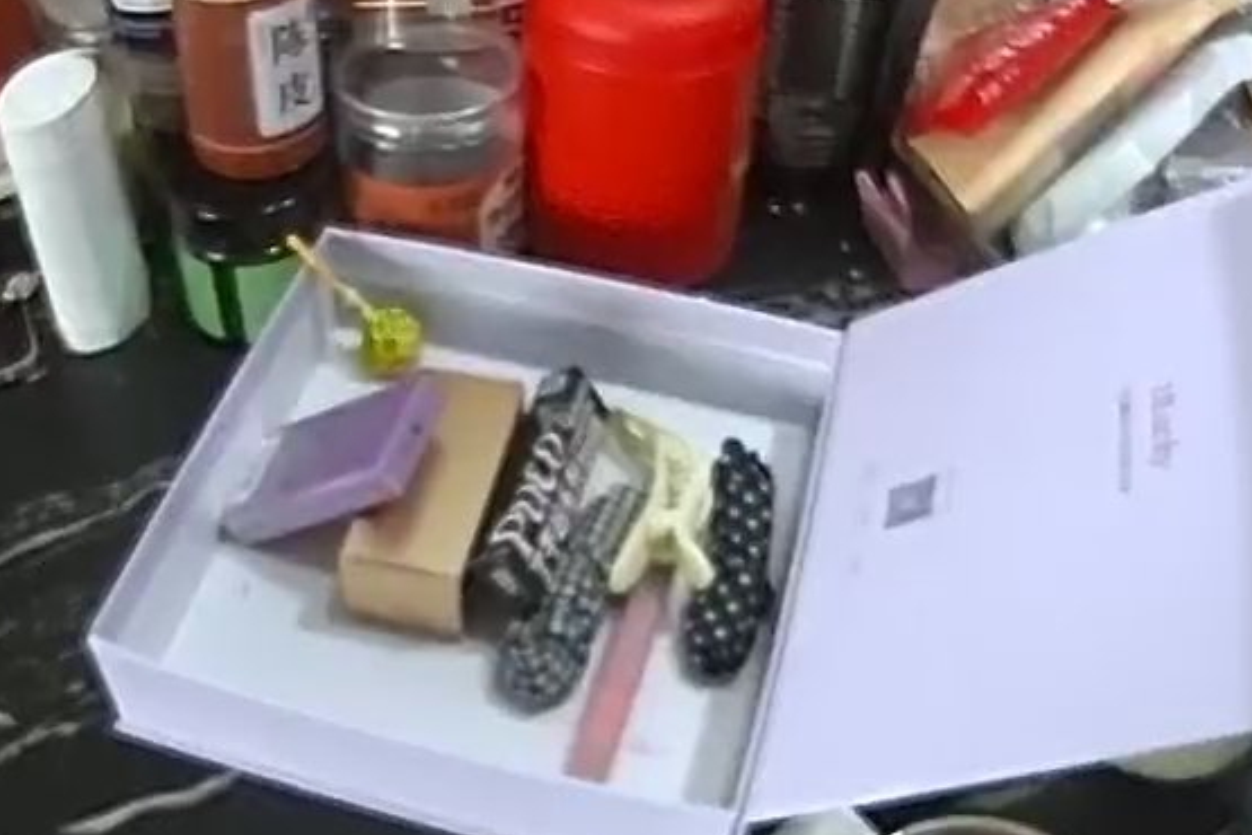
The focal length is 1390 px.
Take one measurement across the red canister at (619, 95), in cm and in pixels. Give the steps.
Real size ~ 9.4 cm
Endpoints: (529, 83), (753, 113)
Apparent size = sqrt((753 - 529)**2 + (113 - 83)**2) = 226 px
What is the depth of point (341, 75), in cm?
55.2
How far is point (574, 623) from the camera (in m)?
0.484
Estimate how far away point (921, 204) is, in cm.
61.9
